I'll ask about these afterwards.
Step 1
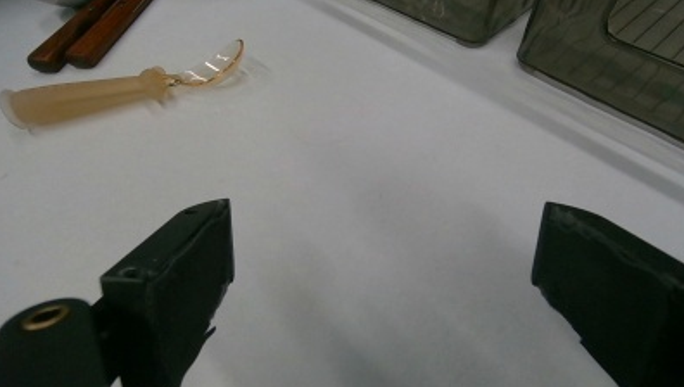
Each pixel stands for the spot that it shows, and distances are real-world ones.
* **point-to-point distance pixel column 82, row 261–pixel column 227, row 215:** 11 cm
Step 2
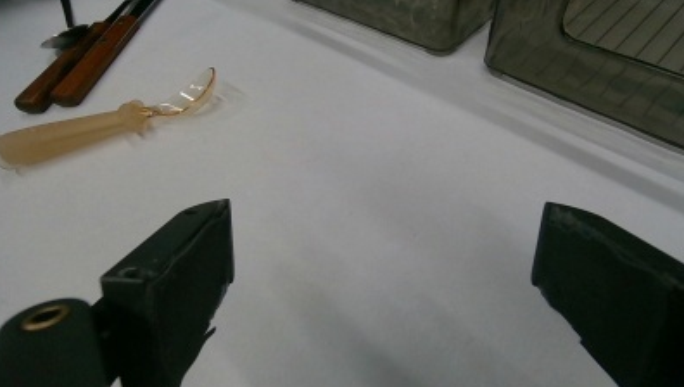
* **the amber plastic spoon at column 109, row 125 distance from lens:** 21 cm
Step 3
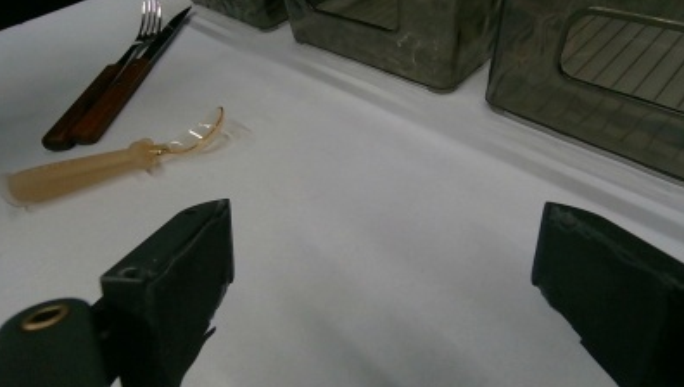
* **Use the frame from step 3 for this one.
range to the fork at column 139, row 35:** 36 cm
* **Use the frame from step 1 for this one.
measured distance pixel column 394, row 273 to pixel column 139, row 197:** 12 cm
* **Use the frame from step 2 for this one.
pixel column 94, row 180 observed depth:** 20 cm
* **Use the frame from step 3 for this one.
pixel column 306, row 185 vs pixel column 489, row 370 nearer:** pixel column 489, row 370
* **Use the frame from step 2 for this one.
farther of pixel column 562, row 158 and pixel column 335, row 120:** pixel column 335, row 120
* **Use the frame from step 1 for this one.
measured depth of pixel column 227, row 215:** 9 cm
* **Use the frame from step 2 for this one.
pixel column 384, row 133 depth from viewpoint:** 19 cm
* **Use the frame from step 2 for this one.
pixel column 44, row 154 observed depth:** 21 cm
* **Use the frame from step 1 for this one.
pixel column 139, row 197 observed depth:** 17 cm
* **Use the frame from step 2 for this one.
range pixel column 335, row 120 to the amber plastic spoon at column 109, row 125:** 13 cm
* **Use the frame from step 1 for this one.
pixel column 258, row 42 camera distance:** 24 cm
